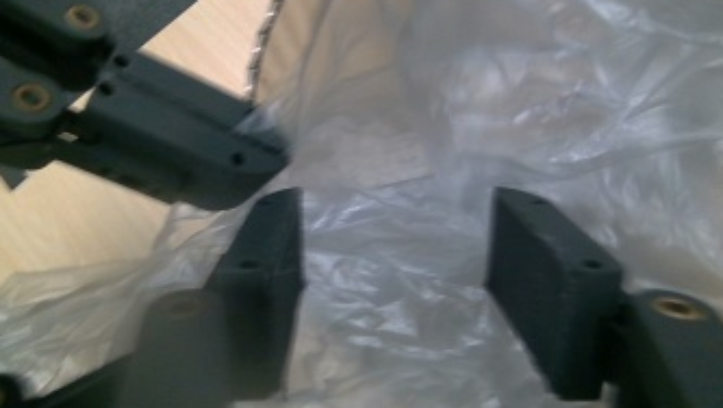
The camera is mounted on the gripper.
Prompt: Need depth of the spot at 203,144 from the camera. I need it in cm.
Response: 8.9 cm

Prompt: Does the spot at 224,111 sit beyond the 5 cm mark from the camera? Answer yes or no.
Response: Yes

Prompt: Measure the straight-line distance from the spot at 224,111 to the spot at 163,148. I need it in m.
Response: 0.014 m

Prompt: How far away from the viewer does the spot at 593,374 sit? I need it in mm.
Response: 76 mm

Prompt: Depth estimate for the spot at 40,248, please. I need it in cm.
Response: 41.9 cm

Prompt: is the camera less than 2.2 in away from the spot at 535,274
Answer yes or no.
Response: No

